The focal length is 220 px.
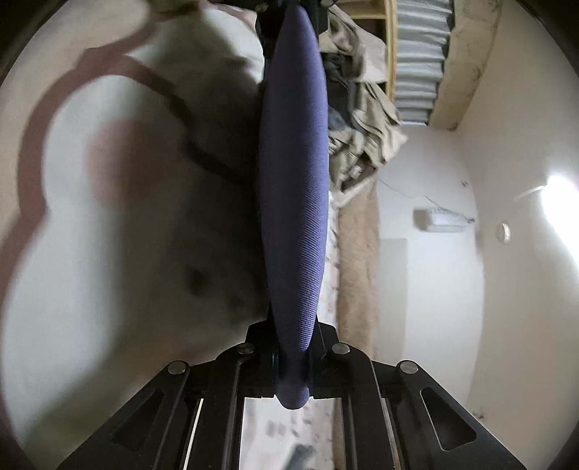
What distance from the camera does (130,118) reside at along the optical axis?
0.066 metres

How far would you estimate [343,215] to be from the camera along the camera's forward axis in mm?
1025

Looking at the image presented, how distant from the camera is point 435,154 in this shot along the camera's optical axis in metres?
1.229

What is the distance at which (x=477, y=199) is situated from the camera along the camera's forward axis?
3.554 ft

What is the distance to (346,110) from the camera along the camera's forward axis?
479 mm

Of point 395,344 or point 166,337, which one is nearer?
point 166,337

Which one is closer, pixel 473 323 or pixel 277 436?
pixel 277 436

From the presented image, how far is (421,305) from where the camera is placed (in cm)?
116.4

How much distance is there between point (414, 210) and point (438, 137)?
0.653 m

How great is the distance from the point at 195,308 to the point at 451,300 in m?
1.472

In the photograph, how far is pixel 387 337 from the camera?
46.86 inches

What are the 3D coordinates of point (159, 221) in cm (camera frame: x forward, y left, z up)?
(9.3, 6.3, 1.3)

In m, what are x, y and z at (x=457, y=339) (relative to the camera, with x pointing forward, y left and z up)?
(1.051, -1.062, -0.580)

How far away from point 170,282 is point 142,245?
2.5cm

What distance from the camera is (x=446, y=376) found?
102.6 centimetres

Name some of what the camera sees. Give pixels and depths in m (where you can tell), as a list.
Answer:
- beige blanket strip (358,271): 1.008 m
- bright lamp (558,202)

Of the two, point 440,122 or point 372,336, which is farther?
point 440,122

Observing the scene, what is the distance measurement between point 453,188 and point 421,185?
0.247 m
